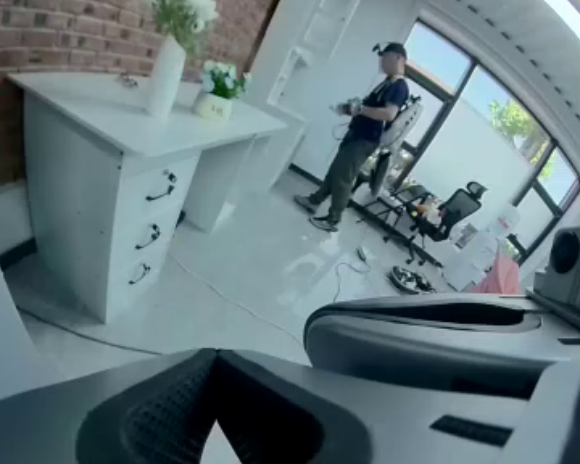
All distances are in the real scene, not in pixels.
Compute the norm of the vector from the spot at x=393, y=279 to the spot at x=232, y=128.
210.2cm

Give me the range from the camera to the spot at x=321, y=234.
228.6cm

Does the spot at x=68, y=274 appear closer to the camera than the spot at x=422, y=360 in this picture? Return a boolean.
false

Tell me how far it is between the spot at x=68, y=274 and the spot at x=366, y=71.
336.0cm

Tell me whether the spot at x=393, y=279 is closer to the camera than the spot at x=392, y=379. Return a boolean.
false

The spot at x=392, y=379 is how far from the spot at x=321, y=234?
222.4cm

